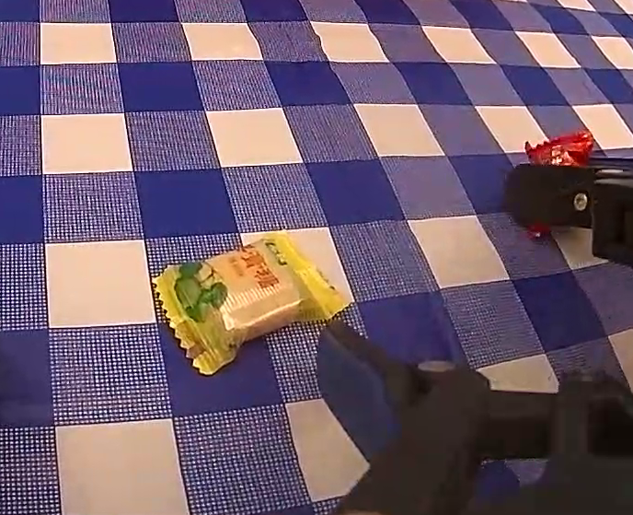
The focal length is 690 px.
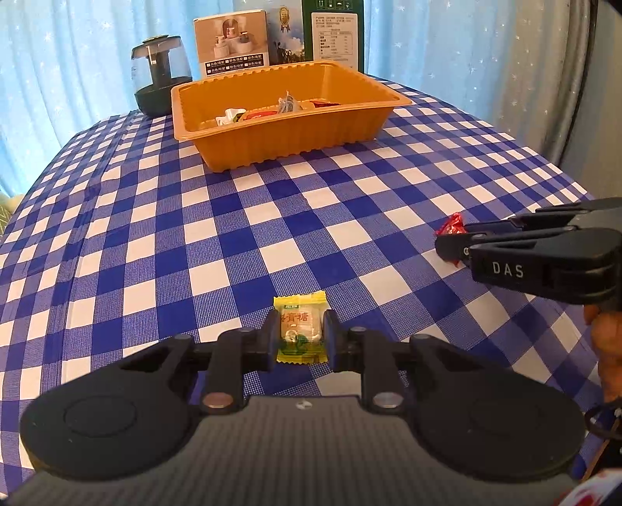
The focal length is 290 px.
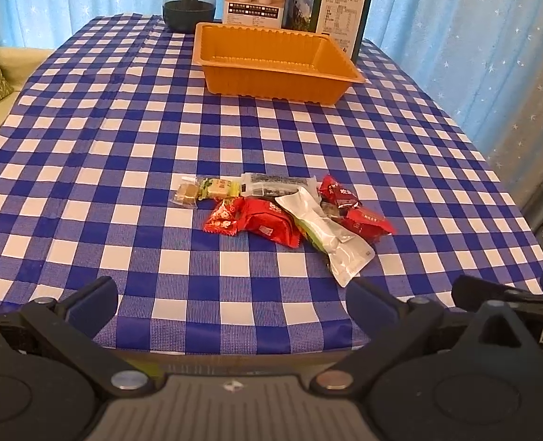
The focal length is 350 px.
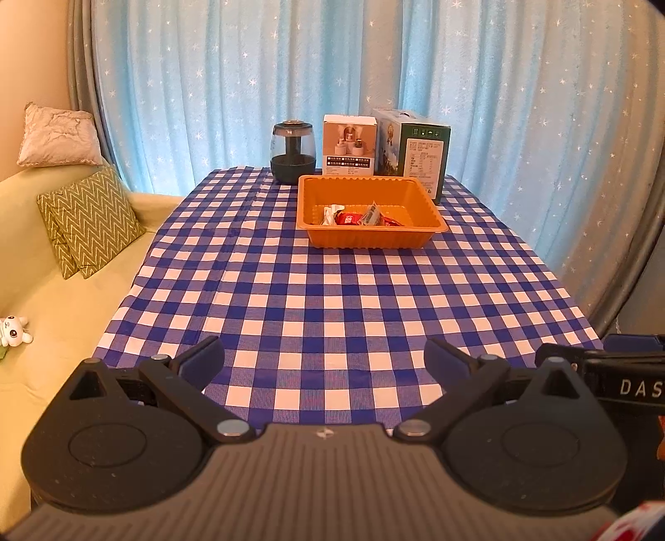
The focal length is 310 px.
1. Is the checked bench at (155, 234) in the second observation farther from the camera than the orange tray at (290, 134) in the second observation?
No
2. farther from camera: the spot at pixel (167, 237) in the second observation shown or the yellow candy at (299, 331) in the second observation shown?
Measured from the camera, the farther of the spot at pixel (167, 237) in the second observation shown and the yellow candy at (299, 331) in the second observation shown is the spot at pixel (167, 237) in the second observation shown.
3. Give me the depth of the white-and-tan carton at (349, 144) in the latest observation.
The estimated depth of the white-and-tan carton at (349, 144) in the latest observation from the camera is 29.1 in.
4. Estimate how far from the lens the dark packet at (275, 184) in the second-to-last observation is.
The dark packet at (275, 184) in the second-to-last observation has a depth from the camera of 15.1 in.
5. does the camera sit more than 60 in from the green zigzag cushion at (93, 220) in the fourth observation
No
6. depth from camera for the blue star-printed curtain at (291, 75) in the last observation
From the lens, the blue star-printed curtain at (291, 75) in the last observation is about 36.0 in away.
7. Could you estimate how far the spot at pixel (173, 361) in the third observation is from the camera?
The spot at pixel (173, 361) in the third observation has a depth from the camera of 10.0 in.
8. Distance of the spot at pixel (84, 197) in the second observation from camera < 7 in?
No
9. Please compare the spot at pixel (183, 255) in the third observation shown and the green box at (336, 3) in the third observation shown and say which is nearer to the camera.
Of the spot at pixel (183, 255) in the third observation shown and the green box at (336, 3) in the third observation shown, the lower depth value goes to the spot at pixel (183, 255) in the third observation shown.
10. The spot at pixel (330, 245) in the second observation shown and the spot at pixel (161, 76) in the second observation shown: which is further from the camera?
Between the spot at pixel (330, 245) in the second observation shown and the spot at pixel (161, 76) in the second observation shown, the object deeper in the scene is the spot at pixel (161, 76) in the second observation shown.
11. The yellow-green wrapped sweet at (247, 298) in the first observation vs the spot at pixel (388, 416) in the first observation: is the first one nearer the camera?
No
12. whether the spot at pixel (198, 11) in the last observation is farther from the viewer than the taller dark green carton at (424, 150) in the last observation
Yes
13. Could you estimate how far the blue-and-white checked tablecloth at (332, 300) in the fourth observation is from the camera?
As far as I can tell, the blue-and-white checked tablecloth at (332, 300) in the fourth observation is 18.4 in from the camera.
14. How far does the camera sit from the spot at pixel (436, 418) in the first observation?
The spot at pixel (436, 418) in the first observation has a depth from the camera of 3.5 in.
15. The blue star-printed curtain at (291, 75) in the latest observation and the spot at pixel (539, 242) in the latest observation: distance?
The spot at pixel (539, 242) in the latest observation lies at a distance from the blue star-printed curtain at (291, 75) in the latest observation of about 44.2 in.
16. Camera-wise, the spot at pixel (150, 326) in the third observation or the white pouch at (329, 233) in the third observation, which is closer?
Measured from the camera, the closer of the spot at pixel (150, 326) in the third observation and the white pouch at (329, 233) in the third observation is the spot at pixel (150, 326) in the third observation.
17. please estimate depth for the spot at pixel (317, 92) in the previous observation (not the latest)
The spot at pixel (317, 92) in the previous observation (not the latest) has a depth from the camera of 21.2 in.
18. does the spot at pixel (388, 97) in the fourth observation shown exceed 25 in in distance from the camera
Yes
